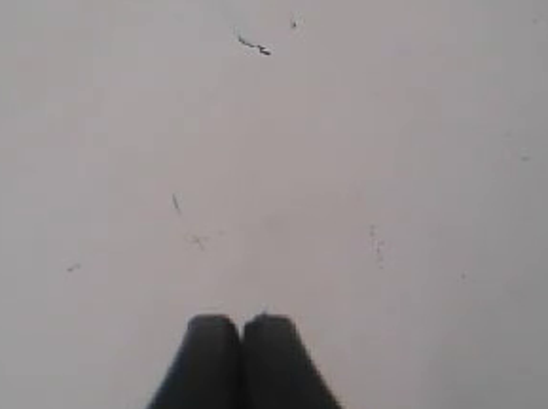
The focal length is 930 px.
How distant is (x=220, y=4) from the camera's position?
323 millimetres

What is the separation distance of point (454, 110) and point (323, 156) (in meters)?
0.044

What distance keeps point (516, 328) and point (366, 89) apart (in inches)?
3.60

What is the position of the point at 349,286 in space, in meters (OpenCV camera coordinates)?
(0.020, 0.022, 0.249)

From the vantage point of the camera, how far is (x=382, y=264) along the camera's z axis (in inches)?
9.97

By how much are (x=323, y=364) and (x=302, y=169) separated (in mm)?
64

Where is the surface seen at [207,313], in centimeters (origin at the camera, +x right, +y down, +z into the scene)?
(-1.7, 2.8, 24.5)

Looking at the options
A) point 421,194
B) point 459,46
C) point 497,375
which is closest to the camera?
point 497,375

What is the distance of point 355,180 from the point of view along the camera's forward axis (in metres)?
0.272

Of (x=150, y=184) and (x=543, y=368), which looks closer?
(x=543, y=368)

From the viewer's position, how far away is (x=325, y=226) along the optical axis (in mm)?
261

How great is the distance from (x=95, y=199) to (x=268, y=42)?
0.083 meters

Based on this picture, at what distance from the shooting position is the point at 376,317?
0.797 feet

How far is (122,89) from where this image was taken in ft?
0.979

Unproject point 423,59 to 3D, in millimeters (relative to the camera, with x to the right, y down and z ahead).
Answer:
(48, -47, 302)

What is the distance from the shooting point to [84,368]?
23.6 cm

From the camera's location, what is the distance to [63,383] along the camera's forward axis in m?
0.234

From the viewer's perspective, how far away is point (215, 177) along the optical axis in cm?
27.4

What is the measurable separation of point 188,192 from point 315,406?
0.180m

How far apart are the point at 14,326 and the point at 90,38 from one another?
11.3 cm

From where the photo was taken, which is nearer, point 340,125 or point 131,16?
point 340,125

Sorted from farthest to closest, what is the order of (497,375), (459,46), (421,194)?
(459,46)
(421,194)
(497,375)

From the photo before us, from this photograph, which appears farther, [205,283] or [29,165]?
[29,165]
